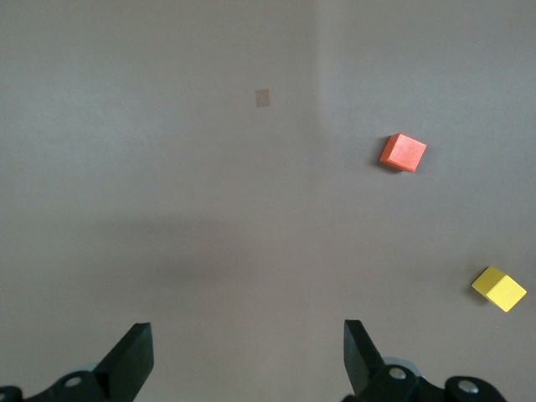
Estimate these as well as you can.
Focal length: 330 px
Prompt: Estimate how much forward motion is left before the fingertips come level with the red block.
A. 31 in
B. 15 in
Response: B. 15 in

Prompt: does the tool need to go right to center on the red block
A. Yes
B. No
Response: A. Yes

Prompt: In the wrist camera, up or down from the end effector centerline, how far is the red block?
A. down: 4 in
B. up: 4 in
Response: B. up: 4 in

